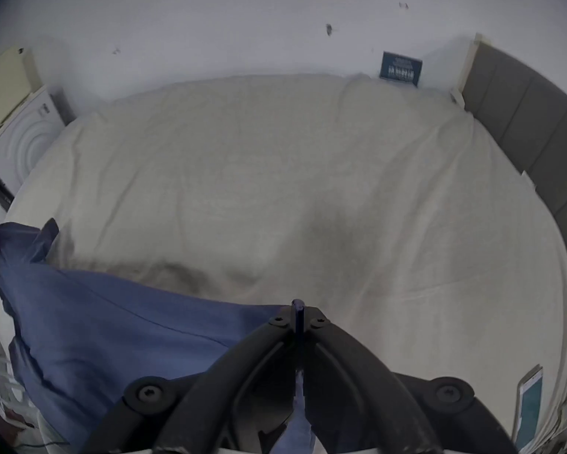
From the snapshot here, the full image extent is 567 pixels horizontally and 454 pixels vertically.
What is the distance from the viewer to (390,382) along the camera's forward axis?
47mm

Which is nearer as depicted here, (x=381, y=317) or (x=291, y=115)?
(x=381, y=317)

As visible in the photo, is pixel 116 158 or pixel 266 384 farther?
pixel 116 158

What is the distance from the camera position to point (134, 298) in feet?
0.67

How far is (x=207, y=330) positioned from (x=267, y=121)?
1.375 ft

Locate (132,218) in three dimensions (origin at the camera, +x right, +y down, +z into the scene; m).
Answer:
(-0.261, -0.011, 0.304)

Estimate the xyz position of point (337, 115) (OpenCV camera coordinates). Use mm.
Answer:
(125, -260, 436)

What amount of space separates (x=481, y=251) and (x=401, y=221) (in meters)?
0.15

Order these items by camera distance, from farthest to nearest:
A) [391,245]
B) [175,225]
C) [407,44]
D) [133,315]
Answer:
[407,44] → [175,225] → [391,245] → [133,315]

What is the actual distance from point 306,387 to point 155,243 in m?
0.29

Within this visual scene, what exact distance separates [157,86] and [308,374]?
45.44 inches

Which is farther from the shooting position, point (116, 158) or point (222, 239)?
point (116, 158)

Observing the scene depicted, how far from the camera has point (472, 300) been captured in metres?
0.20

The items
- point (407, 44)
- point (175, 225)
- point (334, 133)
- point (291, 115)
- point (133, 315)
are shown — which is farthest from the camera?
point (407, 44)

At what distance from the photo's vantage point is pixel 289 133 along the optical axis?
0.40 meters

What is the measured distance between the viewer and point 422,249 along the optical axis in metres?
0.25

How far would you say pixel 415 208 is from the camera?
0.28 m

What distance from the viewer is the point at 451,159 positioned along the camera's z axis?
33.2 centimetres

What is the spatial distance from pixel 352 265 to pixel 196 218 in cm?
22.8

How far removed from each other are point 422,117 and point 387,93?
0.17 meters

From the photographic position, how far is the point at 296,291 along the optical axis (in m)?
0.24

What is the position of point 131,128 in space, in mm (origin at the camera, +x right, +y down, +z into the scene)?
(-469, -291, 488)

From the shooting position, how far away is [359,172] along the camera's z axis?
32.8 cm
